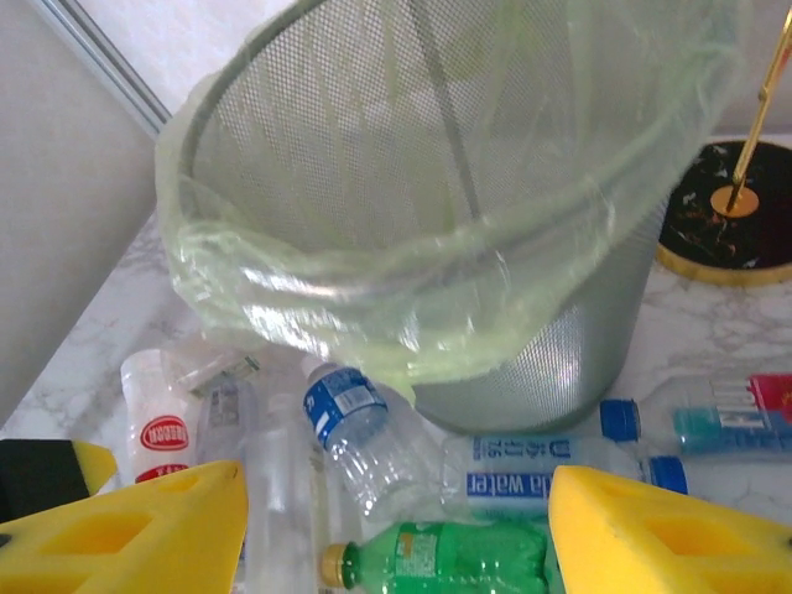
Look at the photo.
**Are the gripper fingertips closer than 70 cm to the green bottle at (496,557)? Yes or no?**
Yes

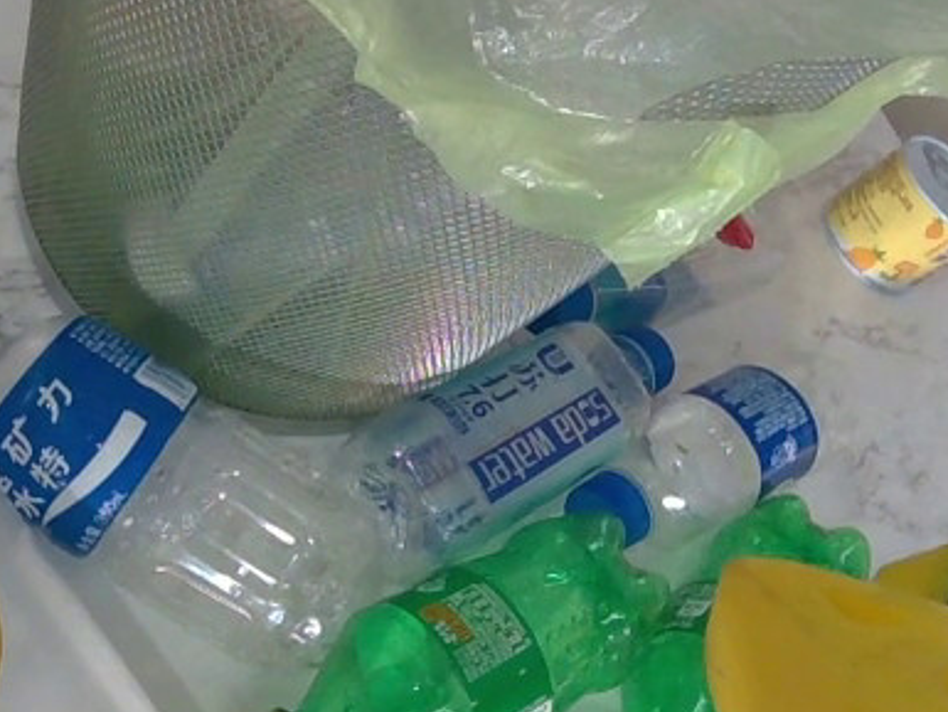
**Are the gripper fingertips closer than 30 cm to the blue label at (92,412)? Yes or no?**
Yes

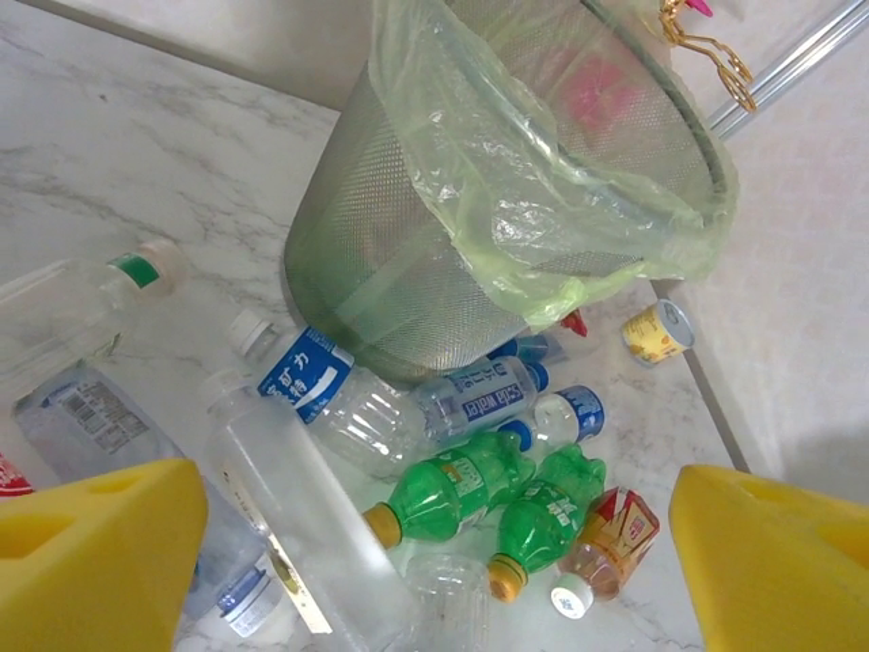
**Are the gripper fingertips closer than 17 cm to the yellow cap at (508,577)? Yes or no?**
No

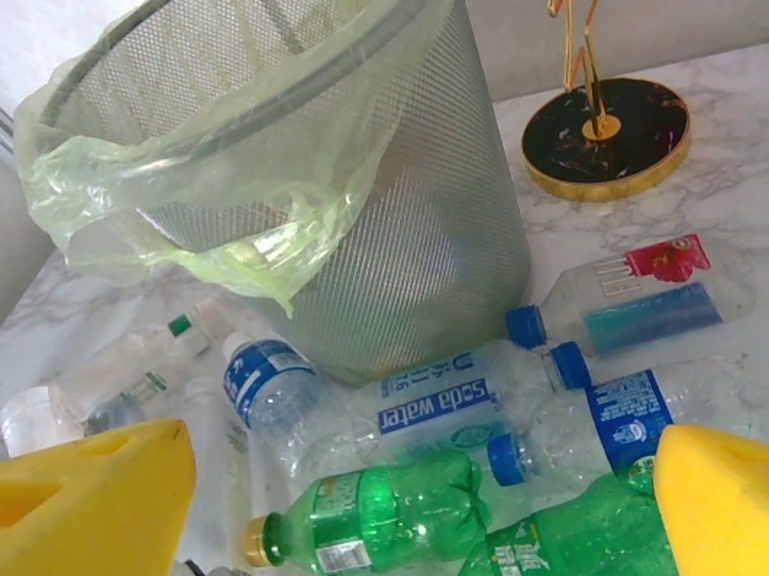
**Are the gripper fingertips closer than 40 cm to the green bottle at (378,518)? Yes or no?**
Yes

